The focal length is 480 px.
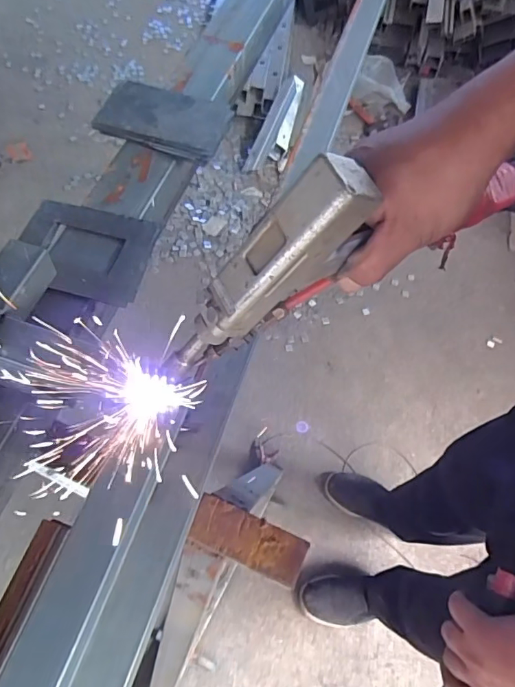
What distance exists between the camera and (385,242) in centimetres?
28.5

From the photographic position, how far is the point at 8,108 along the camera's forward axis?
5.853 ft

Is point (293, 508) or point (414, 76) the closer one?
point (293, 508)

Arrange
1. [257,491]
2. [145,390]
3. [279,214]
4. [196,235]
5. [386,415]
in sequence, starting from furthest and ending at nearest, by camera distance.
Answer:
[196,235] > [386,415] > [257,491] > [145,390] > [279,214]

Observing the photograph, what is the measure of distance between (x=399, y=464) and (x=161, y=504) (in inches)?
39.33

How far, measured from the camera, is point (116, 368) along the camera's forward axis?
41.1cm

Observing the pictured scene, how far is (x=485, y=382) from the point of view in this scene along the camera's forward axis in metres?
1.454

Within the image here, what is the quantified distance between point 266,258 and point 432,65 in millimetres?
2148

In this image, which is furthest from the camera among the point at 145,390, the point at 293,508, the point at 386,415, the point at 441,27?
the point at 441,27

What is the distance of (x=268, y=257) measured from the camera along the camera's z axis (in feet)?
0.919

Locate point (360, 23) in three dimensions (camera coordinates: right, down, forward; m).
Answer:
(0.160, -0.499, 0.744)

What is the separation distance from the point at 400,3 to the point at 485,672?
7.420ft

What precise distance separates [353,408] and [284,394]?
0.201 metres

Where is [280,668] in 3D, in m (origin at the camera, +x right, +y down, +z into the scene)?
(0.051, 0.725, 1.063)

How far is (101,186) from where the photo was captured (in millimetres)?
613

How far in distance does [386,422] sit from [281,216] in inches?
46.63

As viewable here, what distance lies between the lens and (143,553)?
1.294 feet

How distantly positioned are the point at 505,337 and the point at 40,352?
1457 millimetres

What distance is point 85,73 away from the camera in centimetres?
189.7

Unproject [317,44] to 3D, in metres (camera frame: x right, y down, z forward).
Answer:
(0.262, -1.299, 2.075)

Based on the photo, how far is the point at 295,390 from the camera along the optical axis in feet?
4.372

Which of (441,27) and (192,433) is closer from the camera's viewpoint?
(192,433)

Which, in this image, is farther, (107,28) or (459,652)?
(107,28)
